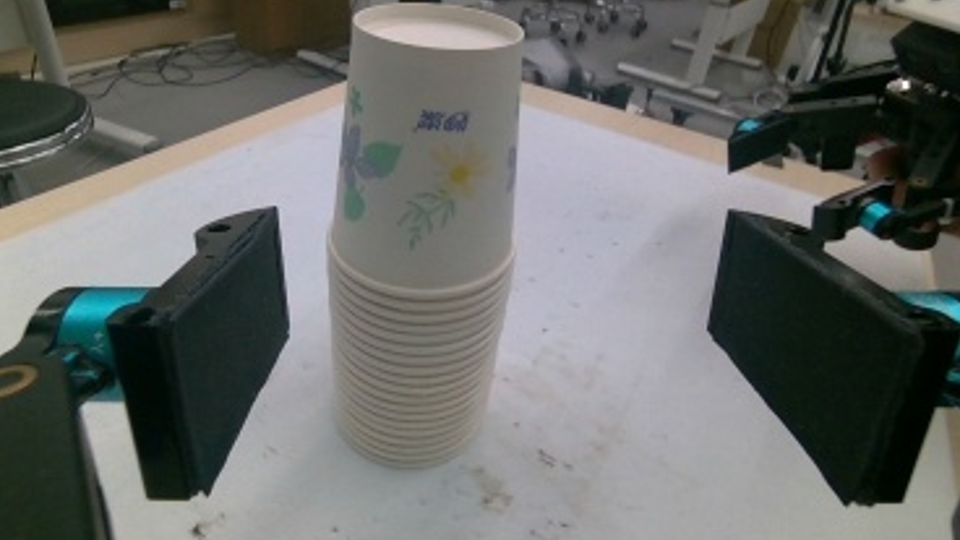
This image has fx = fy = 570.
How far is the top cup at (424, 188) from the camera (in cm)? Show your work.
Real size ~ 9.5 cm
Edge pixels: (418, 288), (437, 7)
Size in pixels = sqrt((437 - 418)**2 + (288 - 7)**2) = 282 px
Depth = focal length * real size / size in pixels = 570 * 9.5 / 282 = 19.2 cm
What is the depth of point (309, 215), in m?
0.399
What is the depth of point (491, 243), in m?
0.193
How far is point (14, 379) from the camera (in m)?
0.061
